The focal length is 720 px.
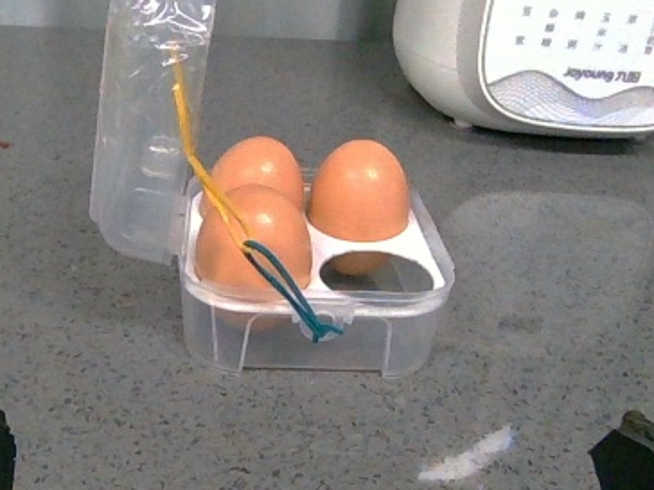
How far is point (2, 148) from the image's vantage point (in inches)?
16.27

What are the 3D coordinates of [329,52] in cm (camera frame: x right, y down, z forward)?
(0.1, -17.5, 67.0)

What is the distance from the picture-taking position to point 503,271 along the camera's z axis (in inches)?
13.80

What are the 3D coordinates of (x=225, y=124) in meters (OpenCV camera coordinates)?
(-0.069, -0.080, 0.482)

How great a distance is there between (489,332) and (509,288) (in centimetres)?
4.0

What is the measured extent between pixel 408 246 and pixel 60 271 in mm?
150

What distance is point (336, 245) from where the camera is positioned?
0.29 metres

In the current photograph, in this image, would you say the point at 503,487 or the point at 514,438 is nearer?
the point at 503,487

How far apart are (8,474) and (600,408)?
229 millimetres

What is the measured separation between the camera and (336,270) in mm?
285

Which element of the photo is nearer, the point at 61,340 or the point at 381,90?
the point at 61,340

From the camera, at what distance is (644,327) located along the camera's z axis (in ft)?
1.05

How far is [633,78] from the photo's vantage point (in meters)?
0.46

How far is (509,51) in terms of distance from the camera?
1.466ft

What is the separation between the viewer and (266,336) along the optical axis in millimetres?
253

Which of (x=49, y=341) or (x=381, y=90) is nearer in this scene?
(x=49, y=341)

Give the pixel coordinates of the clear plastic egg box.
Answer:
[388,327]
